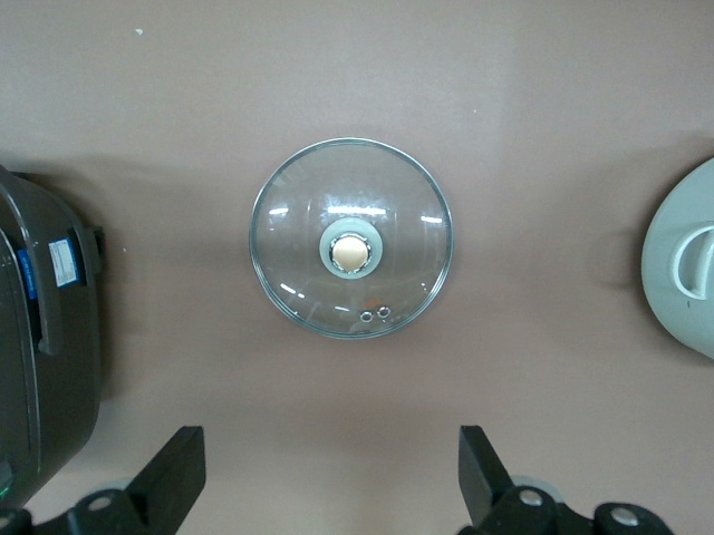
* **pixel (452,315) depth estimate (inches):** 21.0
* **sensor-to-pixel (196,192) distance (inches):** 19.8
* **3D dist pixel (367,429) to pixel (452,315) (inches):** 7.5
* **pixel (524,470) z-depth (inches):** 22.9
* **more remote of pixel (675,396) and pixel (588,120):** pixel (675,396)
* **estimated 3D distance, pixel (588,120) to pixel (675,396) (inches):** 14.6
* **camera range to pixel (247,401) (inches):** 22.2
